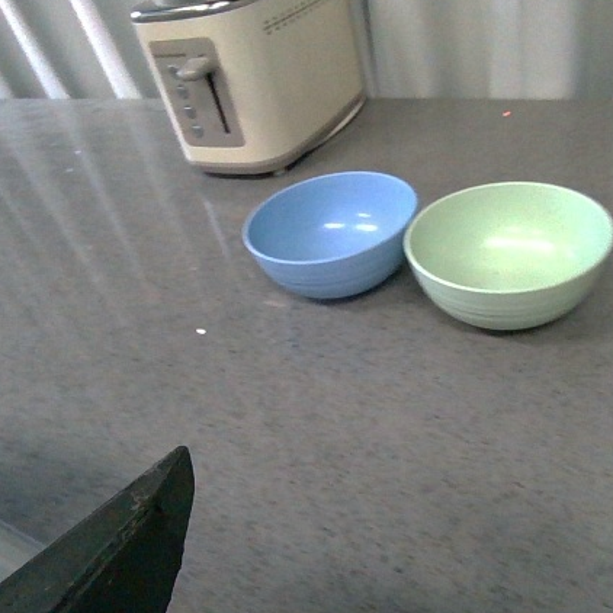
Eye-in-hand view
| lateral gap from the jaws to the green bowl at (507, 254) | 9.2 centimetres right |
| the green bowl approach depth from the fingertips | 32.5 centimetres |
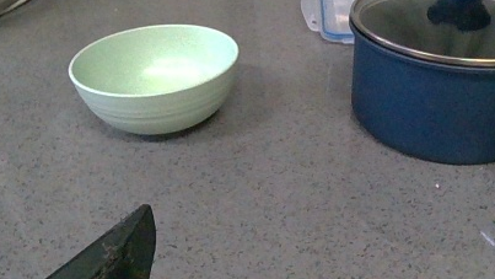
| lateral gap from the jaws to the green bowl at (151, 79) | 15.1 centimetres left |
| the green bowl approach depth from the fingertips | 32.4 centimetres |
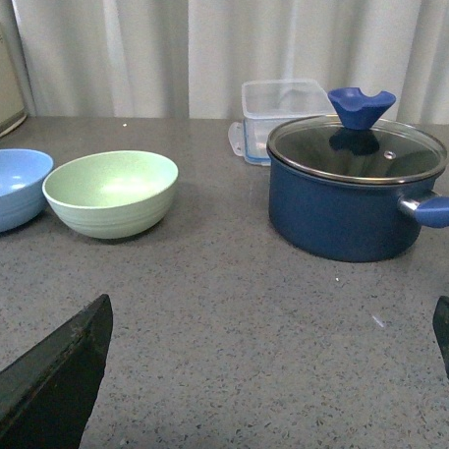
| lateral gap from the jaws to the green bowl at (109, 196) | 15.0 centimetres left |
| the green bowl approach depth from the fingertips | 32.1 centimetres |
